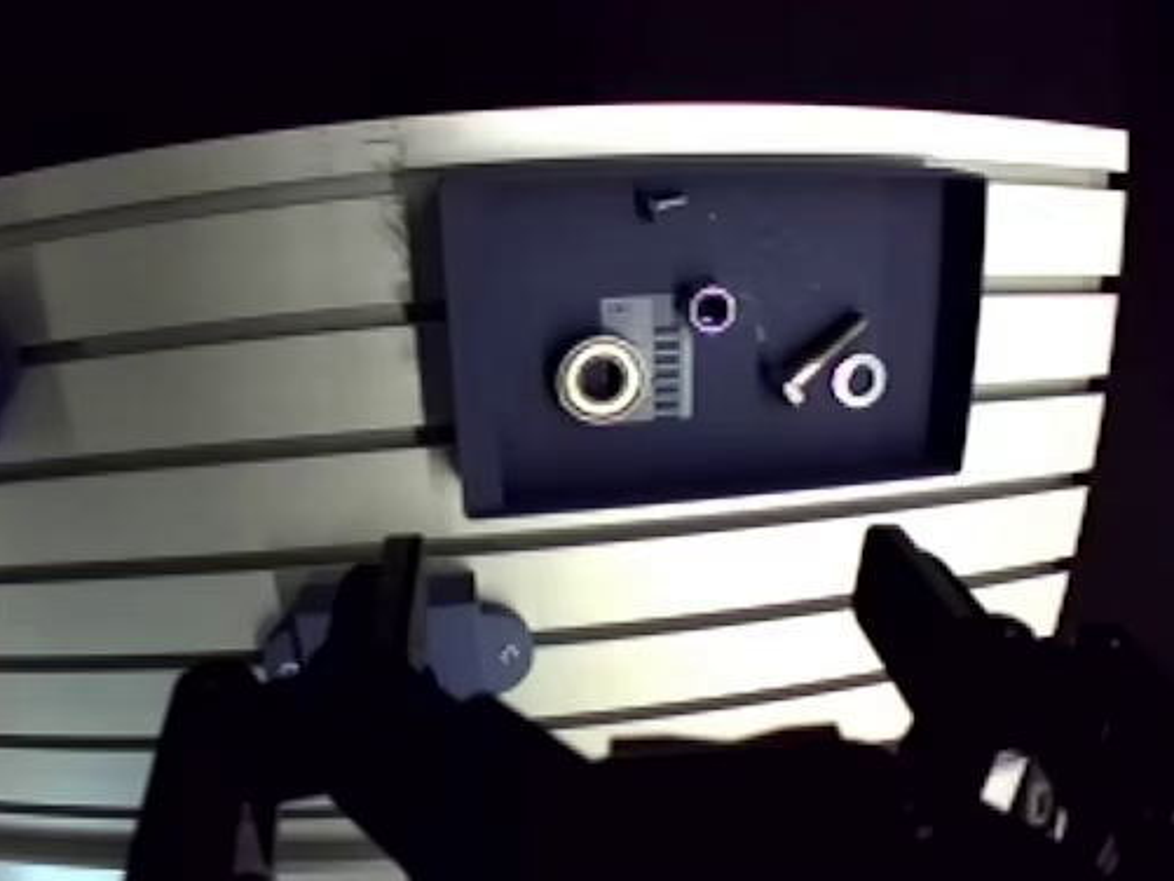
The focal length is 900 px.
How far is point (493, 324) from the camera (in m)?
0.333
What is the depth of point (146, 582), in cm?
37.4
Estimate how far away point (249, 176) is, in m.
0.312
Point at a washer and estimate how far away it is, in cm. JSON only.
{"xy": [605, 404], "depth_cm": 33.6}
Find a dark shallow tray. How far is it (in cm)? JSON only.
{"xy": [823, 237], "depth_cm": 32.6}
